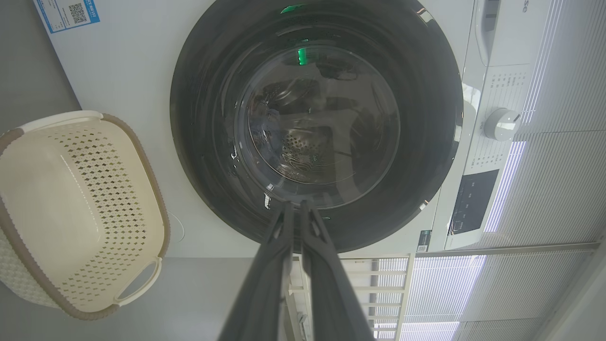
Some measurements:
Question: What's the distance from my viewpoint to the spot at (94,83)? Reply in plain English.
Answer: It's 0.391 metres away.

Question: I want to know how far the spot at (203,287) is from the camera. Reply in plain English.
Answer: Roughly 0.819 metres from the viewpoint.

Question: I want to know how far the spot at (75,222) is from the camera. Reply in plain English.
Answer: I'd estimate 0.404 metres.

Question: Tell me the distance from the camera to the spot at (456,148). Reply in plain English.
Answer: 0.359 metres or so.

